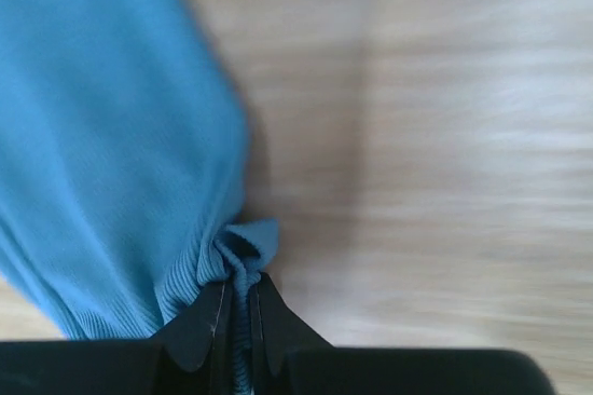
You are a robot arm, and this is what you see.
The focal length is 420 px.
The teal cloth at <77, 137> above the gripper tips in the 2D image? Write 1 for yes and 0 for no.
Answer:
1
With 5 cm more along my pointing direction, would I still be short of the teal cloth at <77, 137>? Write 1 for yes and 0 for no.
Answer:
0
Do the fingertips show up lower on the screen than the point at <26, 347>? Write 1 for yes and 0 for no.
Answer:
0
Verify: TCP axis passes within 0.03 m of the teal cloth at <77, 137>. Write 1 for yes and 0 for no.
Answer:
0
